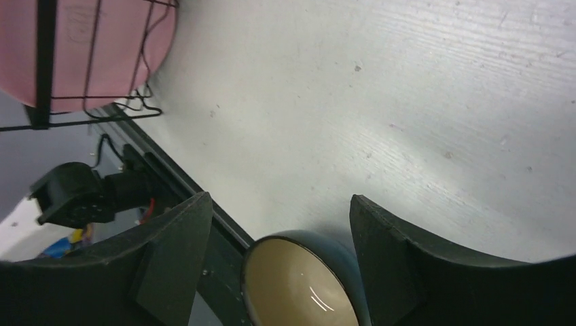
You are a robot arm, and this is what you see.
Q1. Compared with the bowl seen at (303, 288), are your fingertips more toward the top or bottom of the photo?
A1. The fingertips are nearer the top of the photo than the bowl seen at (303, 288).

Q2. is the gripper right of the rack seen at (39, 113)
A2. yes

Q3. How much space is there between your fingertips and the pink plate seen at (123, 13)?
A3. Estimated at 290 mm.

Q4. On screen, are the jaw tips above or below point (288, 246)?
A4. In the camera image, the jaw tips are above point (288, 246).

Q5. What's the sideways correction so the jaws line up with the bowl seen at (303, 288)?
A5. Just about 20 mm to the right.

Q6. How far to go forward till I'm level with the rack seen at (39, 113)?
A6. 165 mm or so.

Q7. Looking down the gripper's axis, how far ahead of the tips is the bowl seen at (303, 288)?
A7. Something like 10 mm.

